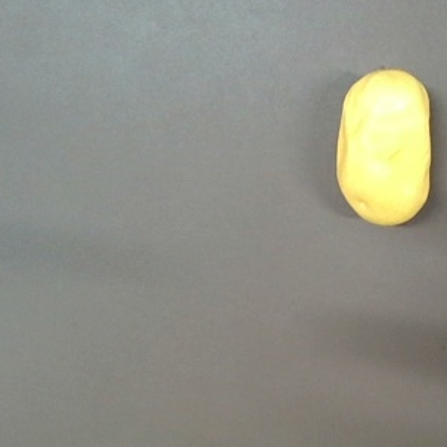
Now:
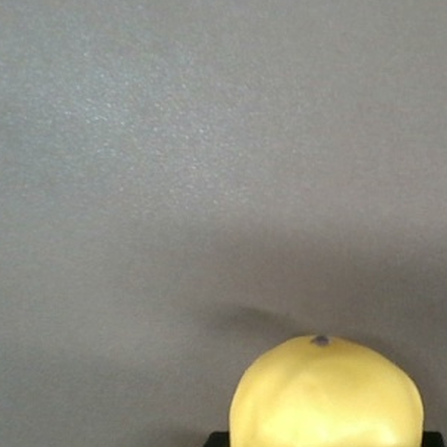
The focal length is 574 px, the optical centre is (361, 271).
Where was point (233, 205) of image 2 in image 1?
[359, 17]
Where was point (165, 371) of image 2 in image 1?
[333, 99]
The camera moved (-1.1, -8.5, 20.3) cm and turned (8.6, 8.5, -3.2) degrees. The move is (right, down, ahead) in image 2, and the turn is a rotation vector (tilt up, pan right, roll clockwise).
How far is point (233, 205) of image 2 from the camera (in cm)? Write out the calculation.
Match in image 1: (359, 17)
Lens distortion: small
With the camera's turn undone = (359, 17) rotated by (-8.6, -8.5, 3.2) degrees = (287, 110)
Parallax in y = 110 - 205 = -95 px
Pixels from centre = 110 - 271 = -161 px
Depth = (focal length * move down - pixels from centre * move ahead) / parallax = (574 * (-8.5) - (-161) * 20.3) / (-95) = (-4879 - (-3268.3)) / (-95) = -1610.7 / (-95) = 17.0 cm
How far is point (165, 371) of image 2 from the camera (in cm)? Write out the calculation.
Match in image 1: (333, 99)
Lens distortion: small
With the camera's turn undone = (333, 99) rotated by (-8.6, -8.5, 3.2) degrees = (256, 184)
Parallax in y = 184 - 371 = -187 px
Pixels from centre = 184 - 271 = -87 px
Depth = (focal length * move down - pixels from centre * move ahead) / parallax = (574 * (-8.5) - (-87) * 20.3) / (-187) = (-4879 - (-1766.1)) / (-187) = -3112.9 / (-187) = 16.6 cm
